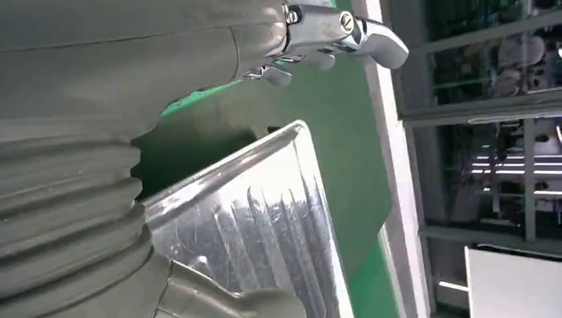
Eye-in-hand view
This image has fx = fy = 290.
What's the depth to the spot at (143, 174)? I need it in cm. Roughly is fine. approximately 26 cm
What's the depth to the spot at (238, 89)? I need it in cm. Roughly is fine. approximately 36 cm
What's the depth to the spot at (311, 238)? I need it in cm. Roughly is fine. approximately 35 cm
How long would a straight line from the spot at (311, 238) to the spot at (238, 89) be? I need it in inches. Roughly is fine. approximately 8 in
